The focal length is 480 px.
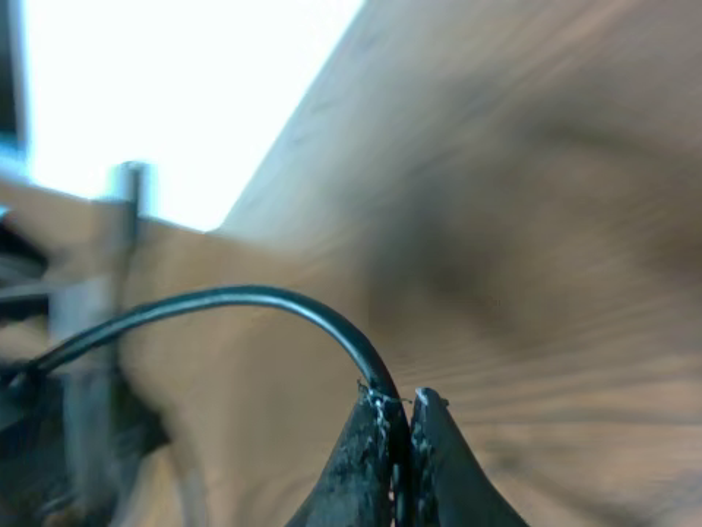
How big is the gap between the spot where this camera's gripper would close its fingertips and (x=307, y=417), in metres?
0.320

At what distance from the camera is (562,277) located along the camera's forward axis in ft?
0.665

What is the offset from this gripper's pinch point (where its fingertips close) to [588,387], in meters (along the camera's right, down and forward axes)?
(0.086, 0.014, 0.083)

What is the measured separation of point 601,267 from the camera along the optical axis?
0.612 feet

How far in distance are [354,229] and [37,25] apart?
0.568 metres

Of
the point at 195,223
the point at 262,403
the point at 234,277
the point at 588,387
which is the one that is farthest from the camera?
the point at 195,223

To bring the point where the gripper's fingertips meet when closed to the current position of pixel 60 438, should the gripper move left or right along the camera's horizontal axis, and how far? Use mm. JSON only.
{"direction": "left", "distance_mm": 110}

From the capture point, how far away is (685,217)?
16.1 centimetres

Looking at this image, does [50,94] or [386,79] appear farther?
[50,94]

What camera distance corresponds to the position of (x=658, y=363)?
15.6 centimetres

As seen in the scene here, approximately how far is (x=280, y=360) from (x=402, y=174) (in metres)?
0.242

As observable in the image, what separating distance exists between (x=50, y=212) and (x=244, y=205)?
0.440m

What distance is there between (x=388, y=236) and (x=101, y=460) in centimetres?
23.2

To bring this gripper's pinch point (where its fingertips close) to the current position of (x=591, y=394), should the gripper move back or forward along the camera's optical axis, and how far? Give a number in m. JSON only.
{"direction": "forward", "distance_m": 0.082}

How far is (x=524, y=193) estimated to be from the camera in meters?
0.238

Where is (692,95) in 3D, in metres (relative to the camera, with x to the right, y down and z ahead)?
(0.130, -0.064, 0.169)

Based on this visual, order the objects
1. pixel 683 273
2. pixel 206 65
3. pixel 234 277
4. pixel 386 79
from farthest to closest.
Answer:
1. pixel 234 277
2. pixel 206 65
3. pixel 386 79
4. pixel 683 273

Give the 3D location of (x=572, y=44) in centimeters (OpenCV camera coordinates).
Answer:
(11.4, -11.3, 23.4)

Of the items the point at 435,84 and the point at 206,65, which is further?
the point at 206,65

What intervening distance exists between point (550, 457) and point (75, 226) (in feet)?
3.440

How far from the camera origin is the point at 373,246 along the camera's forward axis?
37.4 cm

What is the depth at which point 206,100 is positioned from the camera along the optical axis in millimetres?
750

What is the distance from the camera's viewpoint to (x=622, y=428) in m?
0.163

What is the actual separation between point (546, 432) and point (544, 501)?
2.6cm

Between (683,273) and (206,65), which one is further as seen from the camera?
(206,65)

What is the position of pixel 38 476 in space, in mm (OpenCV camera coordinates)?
(-110, 75, 175)

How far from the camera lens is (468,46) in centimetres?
32.2
